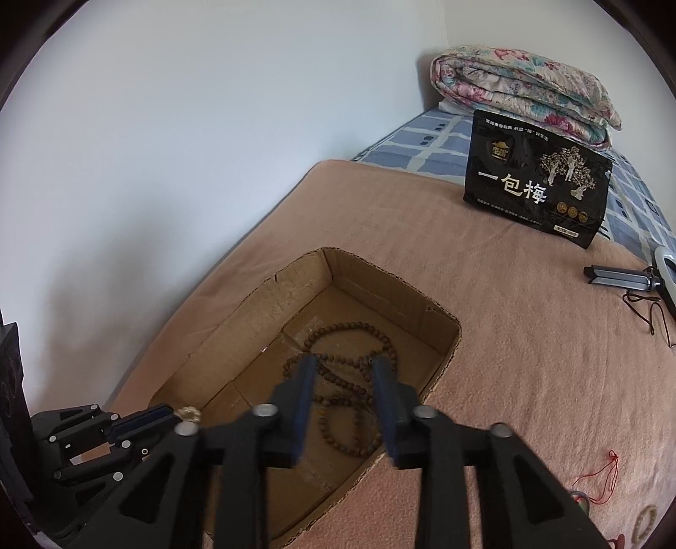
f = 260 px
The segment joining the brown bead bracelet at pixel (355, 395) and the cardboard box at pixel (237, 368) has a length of 127 mm.
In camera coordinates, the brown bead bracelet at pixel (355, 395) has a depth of 221 mm.
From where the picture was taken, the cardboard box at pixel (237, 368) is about 252 mm away.
